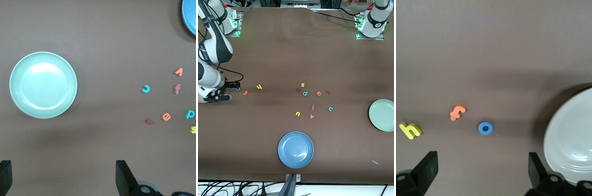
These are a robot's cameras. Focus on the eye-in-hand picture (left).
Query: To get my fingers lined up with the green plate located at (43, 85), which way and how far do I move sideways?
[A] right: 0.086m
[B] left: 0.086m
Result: [B] left: 0.086m
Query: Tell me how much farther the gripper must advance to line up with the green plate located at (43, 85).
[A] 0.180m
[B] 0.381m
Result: [B] 0.381m
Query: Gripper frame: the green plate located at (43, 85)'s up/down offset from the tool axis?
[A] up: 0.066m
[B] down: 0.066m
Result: [A] up: 0.066m
